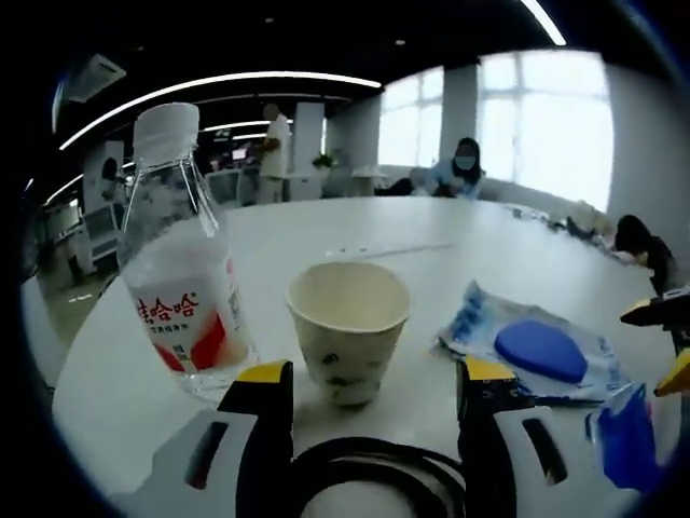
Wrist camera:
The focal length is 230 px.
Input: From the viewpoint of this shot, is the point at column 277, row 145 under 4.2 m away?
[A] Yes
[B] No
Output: [A]
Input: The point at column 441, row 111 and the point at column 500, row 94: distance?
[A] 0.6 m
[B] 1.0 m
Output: [B]
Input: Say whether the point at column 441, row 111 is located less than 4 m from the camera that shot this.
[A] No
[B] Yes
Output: [B]
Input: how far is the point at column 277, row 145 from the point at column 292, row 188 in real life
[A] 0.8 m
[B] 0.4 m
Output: [A]
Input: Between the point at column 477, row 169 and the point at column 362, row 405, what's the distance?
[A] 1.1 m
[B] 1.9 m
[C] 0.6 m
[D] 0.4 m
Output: [B]
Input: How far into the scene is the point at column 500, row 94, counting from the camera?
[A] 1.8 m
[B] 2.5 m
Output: [A]
